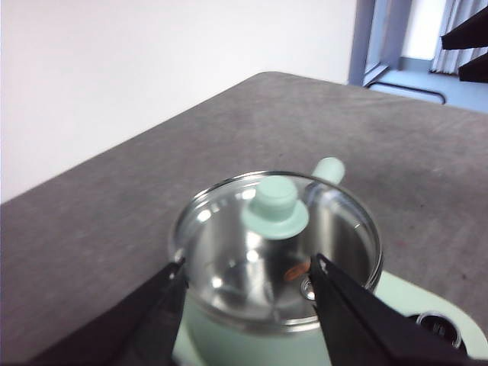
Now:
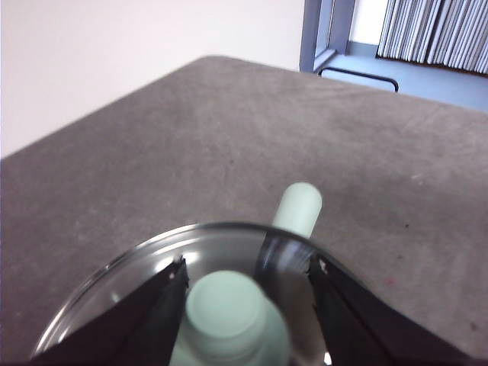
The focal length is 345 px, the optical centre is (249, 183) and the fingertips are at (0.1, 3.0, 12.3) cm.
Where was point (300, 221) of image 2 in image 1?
[329, 176]
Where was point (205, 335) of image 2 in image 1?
[266, 196]
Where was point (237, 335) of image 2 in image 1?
[282, 197]
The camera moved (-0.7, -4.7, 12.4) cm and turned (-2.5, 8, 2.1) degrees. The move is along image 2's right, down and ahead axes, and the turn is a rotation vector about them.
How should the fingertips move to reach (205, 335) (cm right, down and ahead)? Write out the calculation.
Match in image 1: (266, 196)
Lens distortion: small
With the camera's turn undone = (266, 196) rotated by (2.5, -8, -2.1) degrees = (218, 181)
Disparity in y = 181 - 335 = -154 px
Pixels from centre = 181 - 183 = -2 px
Depth = (focal length · move down - pixels from centre · move ahead) / disparity = (345 · (-4.7) - (-2) · 12.4) / (-154) = (-1621.5 - (-24.8)) / (-154) = -1596.7 / (-154) = 10.4 cm
Right of the camera = (x - centre x) · depth / focal length = (205 - 249) · 10.4 / 345 = -1.3 cm
Down from the camera = (y - centre y) · depth / focal length = (335 - 183) · 10.4 / 345 = 4.6 cm
Offset = (right, down, depth) - fingertips = (-1.3, 4.6, 10.4) - (0.1, 3.0, 12.3) = (-1.4, 1.6, -1.9) cm
Between the fingers? yes
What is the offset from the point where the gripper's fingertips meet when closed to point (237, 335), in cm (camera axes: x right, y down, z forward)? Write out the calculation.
Match in image 1: (282, 197)
Lens distortion: small
With the camera's turn undone = (282, 197) rotated by (2.5, -8, -2.1) degrees = (234, 182)
Disparity in y = 182 - 335 = -153 px
Pixels from centre = 182 - 183 = -1 px
Depth = (focal length · move down - pixels from centre · move ahead) / disparity = (345 · (-4.7) - (-1) · 12.4) / (-153) = (-1621.5 - (-12.4)) / (-153) = -1609.1 / (-153) = 10.5 cm
Right of the camera = (x - centre x) · depth / focal length = (237 - 249) · 10.5 / 345 = -0.4 cm
Down from the camera = (y - centre y) · depth / focal length = (335 - 183) · 10.5 / 345 = 4.6 cm
Offset = (right, down, depth) - fingertips = (-0.4, 4.6, 10.5) - (0.1, 3.0, 12.3) = (-0.5, 1.6, -1.8) cm
Between the fingers? yes
